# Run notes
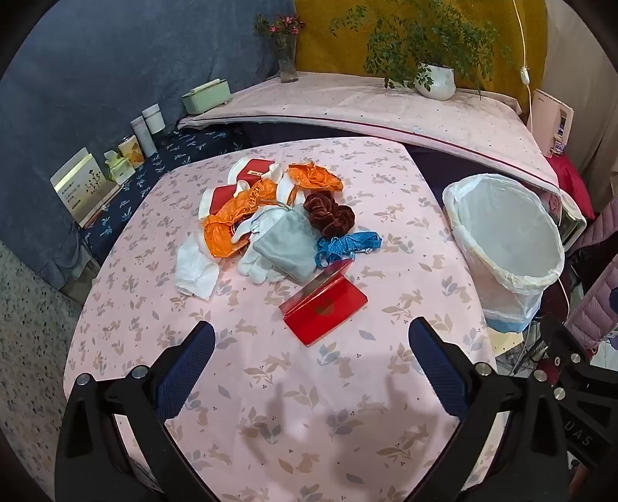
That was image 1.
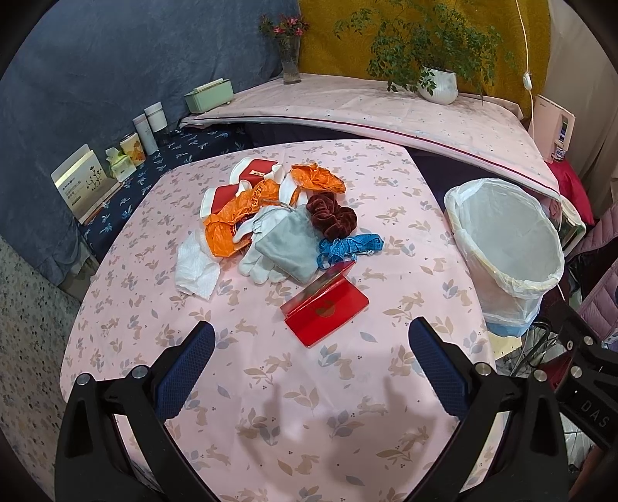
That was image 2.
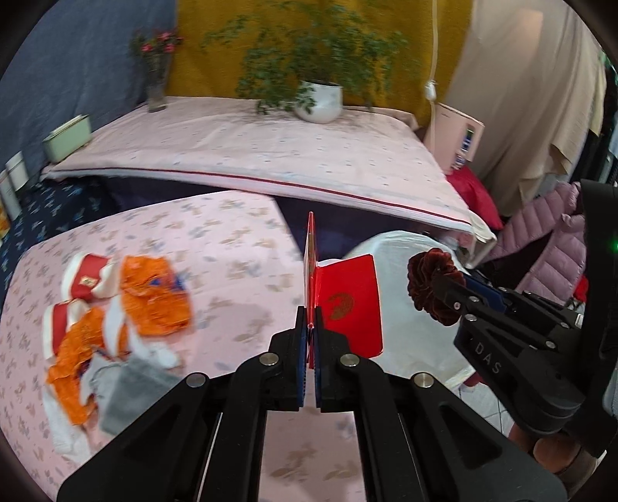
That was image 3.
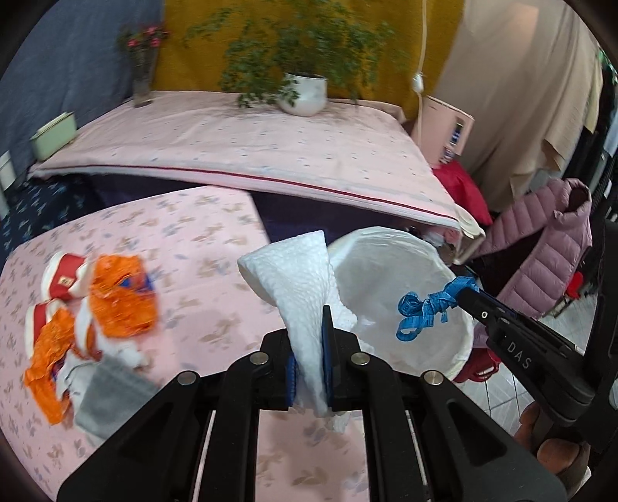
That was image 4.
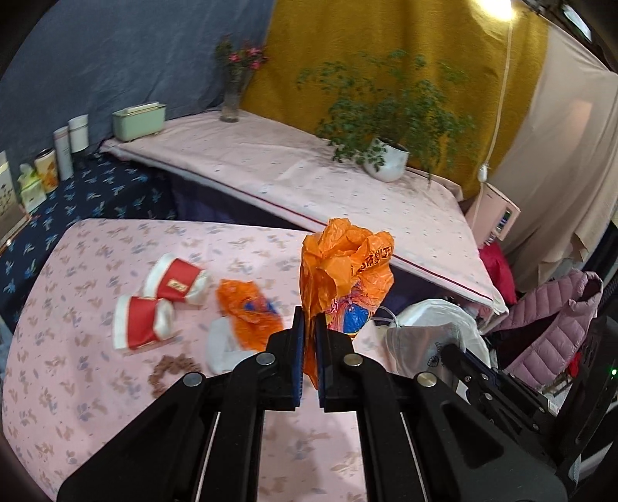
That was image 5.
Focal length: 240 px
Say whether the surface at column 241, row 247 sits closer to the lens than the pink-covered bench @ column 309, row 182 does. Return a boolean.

True

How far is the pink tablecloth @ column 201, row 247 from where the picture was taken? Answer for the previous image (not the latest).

31.5 cm

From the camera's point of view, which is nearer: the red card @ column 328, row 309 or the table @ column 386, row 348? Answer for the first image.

The table

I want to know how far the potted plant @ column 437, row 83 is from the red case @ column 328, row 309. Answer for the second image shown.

85.5 cm

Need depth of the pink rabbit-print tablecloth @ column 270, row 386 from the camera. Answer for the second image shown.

21.1 cm

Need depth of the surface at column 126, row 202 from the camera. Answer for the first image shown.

57.4 cm

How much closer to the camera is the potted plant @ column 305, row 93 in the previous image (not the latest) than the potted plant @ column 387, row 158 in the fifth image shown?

13.5 cm

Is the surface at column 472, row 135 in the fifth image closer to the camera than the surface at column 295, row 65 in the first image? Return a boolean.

True

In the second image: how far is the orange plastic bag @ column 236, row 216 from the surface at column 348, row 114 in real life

43.3 cm

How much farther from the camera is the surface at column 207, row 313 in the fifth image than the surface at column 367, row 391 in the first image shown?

12.4 cm

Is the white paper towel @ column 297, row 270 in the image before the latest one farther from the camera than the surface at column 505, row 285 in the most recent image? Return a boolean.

False

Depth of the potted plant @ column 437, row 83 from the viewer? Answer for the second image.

59.7 cm

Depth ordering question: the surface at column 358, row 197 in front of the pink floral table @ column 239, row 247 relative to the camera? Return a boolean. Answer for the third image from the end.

False

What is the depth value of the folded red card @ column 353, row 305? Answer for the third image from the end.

13.7 cm

